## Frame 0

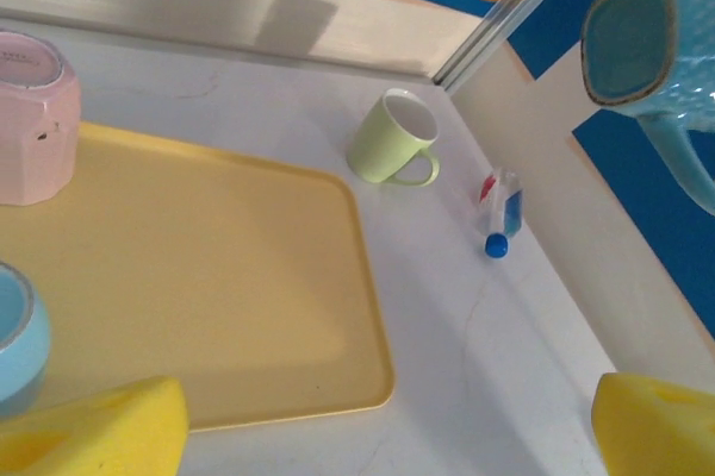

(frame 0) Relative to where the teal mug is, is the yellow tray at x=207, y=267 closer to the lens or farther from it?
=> Farther.
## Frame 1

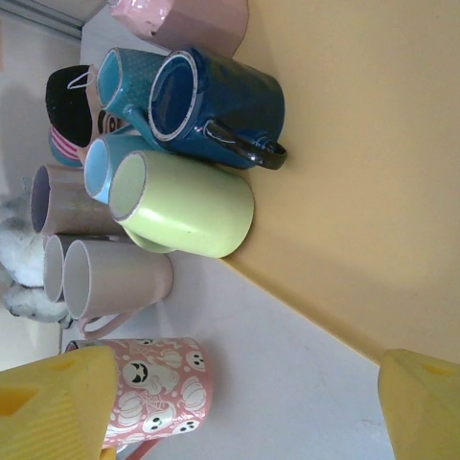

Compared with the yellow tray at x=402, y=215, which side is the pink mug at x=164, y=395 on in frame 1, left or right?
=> Left.
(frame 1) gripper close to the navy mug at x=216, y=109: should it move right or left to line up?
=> Left.
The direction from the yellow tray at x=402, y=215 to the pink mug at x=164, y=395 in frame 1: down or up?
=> Down.
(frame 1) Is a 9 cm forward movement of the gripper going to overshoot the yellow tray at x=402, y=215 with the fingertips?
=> No.
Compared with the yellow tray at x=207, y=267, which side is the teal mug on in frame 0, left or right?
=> Right.
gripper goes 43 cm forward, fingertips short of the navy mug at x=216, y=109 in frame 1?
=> No.
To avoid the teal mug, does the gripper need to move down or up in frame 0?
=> Down.
